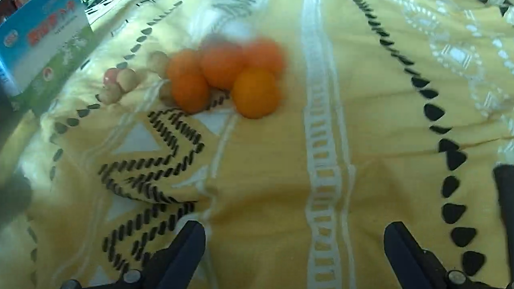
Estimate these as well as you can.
How wide is the small orange at <255, 92>, so I know how far to open the claw? No need to be exact. 35mm
closest to cam between the bedspread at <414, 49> and the small orange at <255, 92>? The small orange
